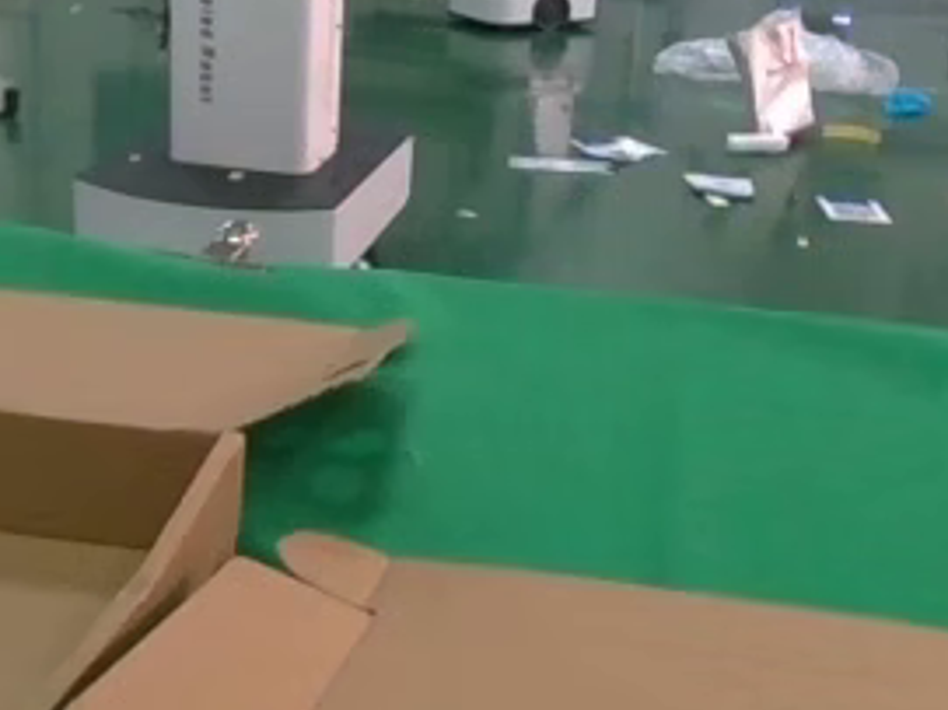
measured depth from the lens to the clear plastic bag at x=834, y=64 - 497 cm
